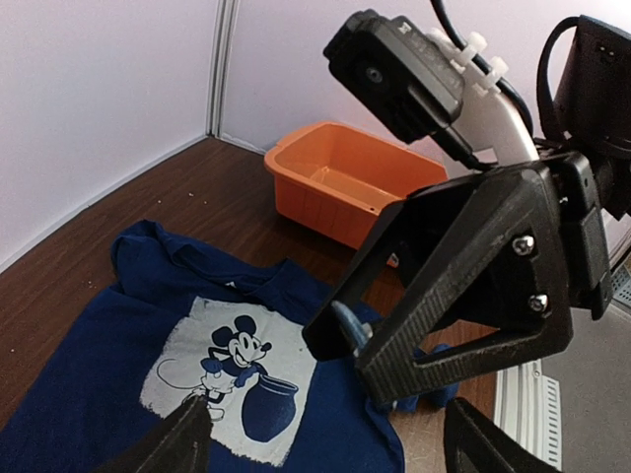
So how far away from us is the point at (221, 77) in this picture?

Roughly 68.8 cm from the viewpoint.

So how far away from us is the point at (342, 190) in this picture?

Roughly 66.6 cm from the viewpoint.

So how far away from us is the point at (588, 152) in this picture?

Roughly 12.5 cm from the viewpoint.

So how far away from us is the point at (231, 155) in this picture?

Roughly 68.9 cm from the viewpoint.

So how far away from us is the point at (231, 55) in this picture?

Roughly 66.5 cm from the viewpoint.

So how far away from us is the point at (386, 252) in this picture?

Roughly 14.0 cm from the viewpoint.

